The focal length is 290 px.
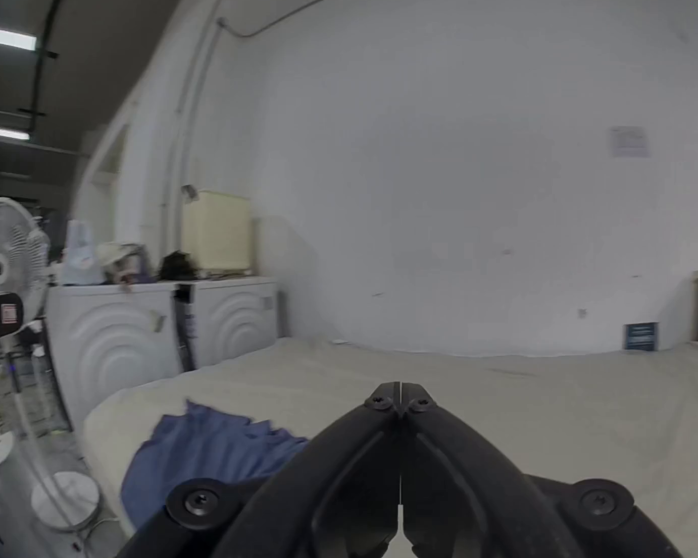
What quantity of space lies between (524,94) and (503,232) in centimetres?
72.2

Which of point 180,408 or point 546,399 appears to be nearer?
point 546,399

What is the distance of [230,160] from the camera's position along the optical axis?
2118 millimetres

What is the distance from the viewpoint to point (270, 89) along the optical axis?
1.893 metres

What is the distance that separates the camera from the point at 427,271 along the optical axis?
1.317 meters

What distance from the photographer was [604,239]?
0.881 m

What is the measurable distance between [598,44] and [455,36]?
0.835 meters

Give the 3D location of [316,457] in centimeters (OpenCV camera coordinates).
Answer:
(-1.0, 4.7, 6.7)

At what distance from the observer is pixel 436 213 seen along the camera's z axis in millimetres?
1280

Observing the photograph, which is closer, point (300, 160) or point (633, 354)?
point (633, 354)

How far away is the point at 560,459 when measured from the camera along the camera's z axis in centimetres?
38.4

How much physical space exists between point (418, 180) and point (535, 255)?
66.4 cm

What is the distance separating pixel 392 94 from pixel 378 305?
1.178 meters

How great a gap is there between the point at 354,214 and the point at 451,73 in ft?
3.095

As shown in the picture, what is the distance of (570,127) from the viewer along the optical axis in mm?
912

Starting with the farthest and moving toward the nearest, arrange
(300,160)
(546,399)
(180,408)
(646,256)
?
(300,160) > (646,256) > (180,408) > (546,399)

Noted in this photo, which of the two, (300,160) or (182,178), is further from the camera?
(182,178)

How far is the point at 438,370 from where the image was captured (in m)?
0.981

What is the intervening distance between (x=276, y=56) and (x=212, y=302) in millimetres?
2040

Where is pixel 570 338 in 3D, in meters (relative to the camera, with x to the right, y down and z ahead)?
(0.945, 0.281, 0.974)

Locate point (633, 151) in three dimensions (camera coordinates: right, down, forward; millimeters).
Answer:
(1265, -573, 756)

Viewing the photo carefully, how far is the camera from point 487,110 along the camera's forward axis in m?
1.116

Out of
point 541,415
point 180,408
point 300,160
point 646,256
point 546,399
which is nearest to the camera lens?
point 541,415
